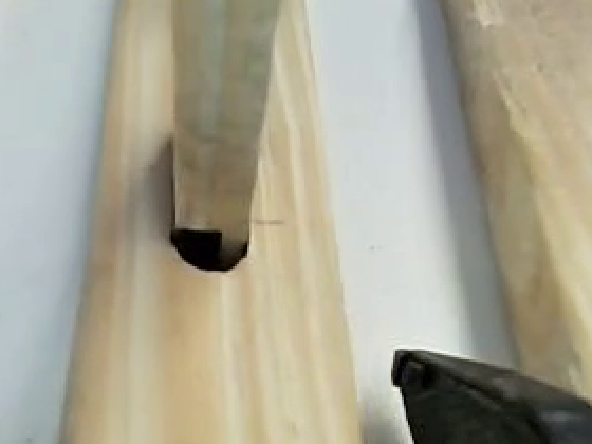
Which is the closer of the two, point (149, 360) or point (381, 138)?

Point (149, 360).

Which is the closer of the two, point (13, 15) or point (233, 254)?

Point (233, 254).

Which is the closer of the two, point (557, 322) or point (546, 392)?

Point (546, 392).

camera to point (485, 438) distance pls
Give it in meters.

~0.077 metres.

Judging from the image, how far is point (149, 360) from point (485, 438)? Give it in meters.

~0.043 metres.

